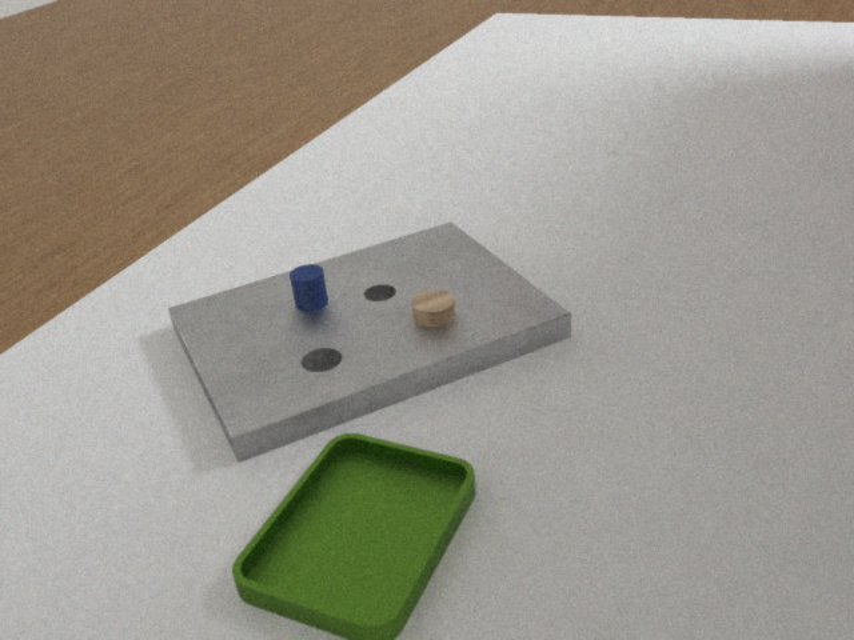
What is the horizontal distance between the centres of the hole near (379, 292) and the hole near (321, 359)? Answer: About 70 millimetres
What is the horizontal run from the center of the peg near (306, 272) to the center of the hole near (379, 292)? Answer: About 40 millimetres
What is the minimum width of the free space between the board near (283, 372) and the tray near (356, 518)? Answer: About 20 millimetres
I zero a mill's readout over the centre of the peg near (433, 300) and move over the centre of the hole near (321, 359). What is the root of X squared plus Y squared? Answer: About 69 millimetres
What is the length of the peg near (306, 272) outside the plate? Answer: About 20 millimetres
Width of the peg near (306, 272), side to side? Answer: About 19 millimetres
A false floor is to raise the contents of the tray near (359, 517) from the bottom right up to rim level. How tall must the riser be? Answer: About 8 millimetres
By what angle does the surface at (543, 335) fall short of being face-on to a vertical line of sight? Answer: About 90 deg
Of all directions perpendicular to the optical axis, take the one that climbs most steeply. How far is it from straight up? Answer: About 33 deg
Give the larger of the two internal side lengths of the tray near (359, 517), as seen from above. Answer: About 88 millimetres
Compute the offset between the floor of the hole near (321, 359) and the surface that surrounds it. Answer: About 9 millimetres
